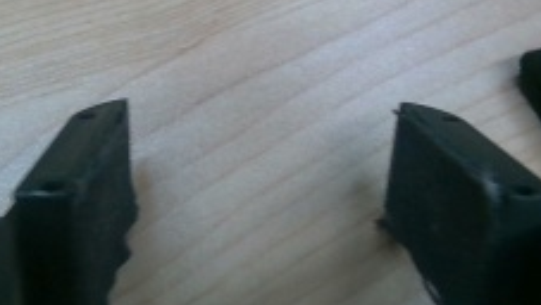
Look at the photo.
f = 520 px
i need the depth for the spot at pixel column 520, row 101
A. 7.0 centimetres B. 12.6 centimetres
B
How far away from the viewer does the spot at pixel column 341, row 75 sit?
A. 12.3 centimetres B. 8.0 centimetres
A
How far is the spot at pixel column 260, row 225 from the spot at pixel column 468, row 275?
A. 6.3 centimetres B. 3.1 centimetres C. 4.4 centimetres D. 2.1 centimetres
C
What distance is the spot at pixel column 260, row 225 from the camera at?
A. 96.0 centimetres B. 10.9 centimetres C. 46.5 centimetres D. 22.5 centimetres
B
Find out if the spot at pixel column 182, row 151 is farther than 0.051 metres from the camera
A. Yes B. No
A
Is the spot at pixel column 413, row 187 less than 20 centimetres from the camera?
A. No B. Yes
B
